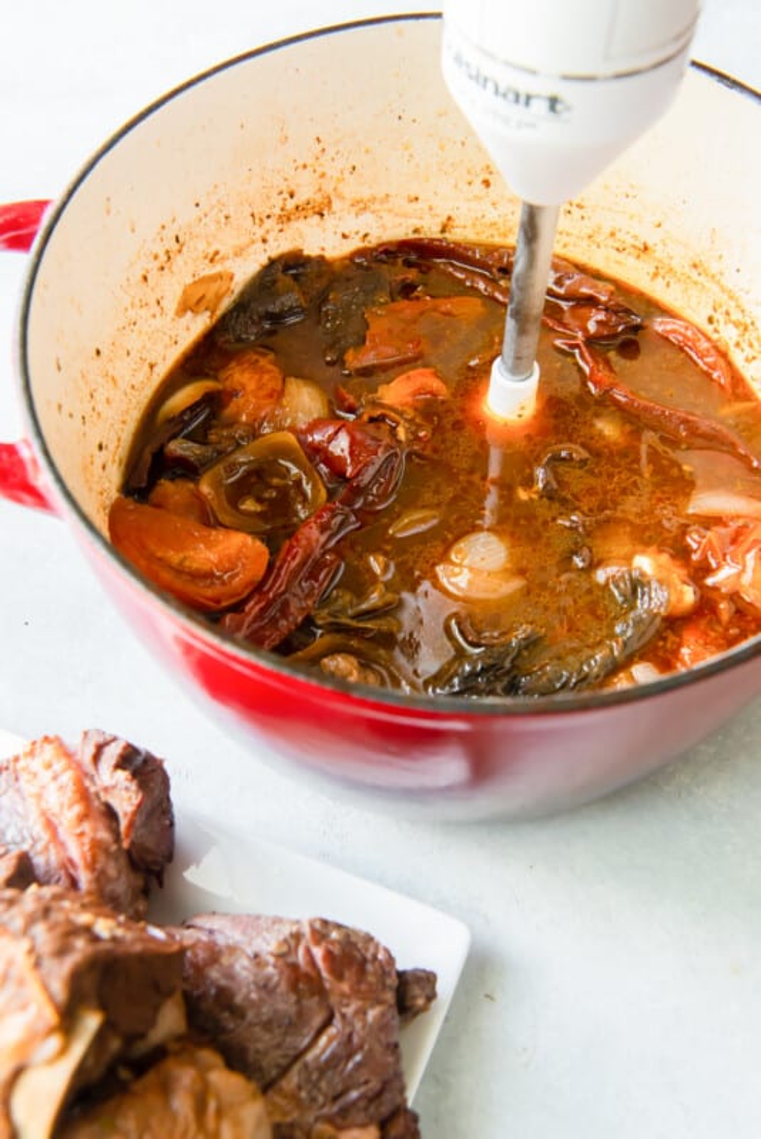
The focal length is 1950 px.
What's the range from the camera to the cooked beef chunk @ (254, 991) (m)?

0.590 meters

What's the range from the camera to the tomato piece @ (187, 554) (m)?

0.705 meters

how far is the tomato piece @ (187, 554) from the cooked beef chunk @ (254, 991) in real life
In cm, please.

17.9 centimeters

